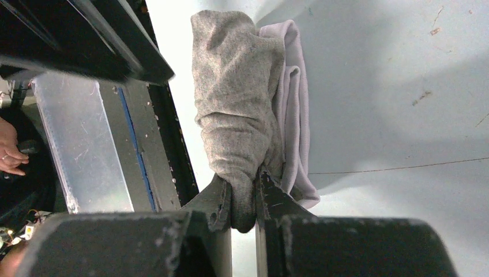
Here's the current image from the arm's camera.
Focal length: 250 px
Fingertips: closer than 10 cm to the grey underwear located at x=236, y=98? Answer yes or no.
yes
